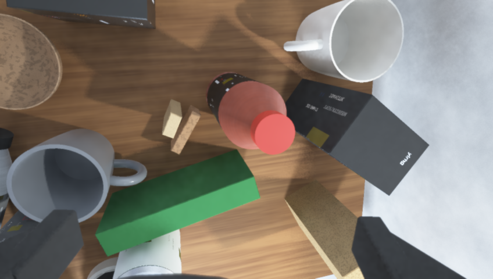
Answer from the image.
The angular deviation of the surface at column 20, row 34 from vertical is 48 degrees.
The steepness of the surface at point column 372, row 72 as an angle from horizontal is 90 degrees.
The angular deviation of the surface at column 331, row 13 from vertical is 1 degree.
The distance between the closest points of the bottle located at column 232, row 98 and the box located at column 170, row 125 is 3 cm.
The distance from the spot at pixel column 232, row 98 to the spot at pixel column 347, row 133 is 11 cm.
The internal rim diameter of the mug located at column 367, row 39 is 8 cm.
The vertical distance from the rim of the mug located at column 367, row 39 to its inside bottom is 9 cm.
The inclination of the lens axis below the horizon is 68 degrees.
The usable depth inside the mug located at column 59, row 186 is 8 cm.
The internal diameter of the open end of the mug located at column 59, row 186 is 8 cm.
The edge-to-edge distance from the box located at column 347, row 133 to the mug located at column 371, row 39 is 1 cm.
